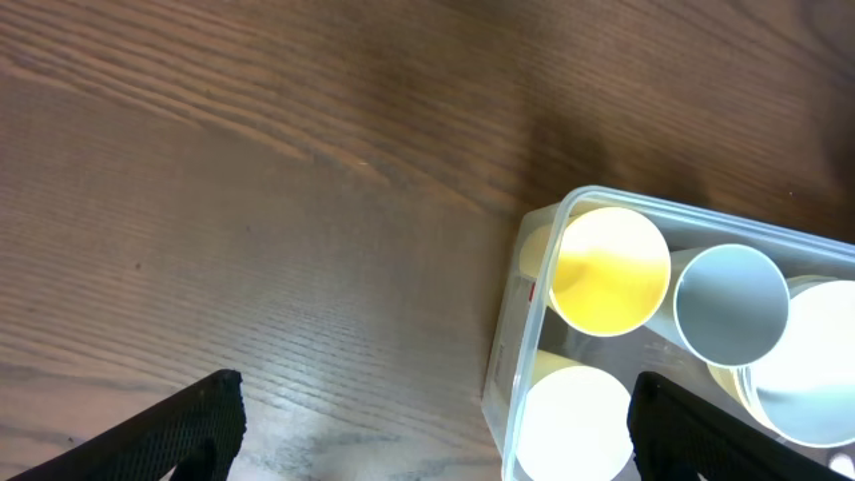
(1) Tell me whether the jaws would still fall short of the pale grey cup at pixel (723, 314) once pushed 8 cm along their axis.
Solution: Yep.
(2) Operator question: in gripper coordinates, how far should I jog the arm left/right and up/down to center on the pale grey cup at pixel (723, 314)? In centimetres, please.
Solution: Right by 20 cm, down by 10 cm.
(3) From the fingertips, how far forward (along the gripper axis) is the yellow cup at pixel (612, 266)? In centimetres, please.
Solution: Around 19 cm.
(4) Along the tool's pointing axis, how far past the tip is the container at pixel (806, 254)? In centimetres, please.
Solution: Around 17 cm.
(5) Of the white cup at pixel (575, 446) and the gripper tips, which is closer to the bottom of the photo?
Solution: The white cup at pixel (575, 446).
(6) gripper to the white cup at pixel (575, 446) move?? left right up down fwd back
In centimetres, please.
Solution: Right by 8 cm, down by 15 cm, forward by 10 cm.
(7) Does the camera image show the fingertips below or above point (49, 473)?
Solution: Above.
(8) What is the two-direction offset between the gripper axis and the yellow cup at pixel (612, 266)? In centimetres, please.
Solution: Right by 13 cm, down by 8 cm.
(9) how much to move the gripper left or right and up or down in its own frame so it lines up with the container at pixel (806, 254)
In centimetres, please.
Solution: Right by 24 cm, down by 5 cm.
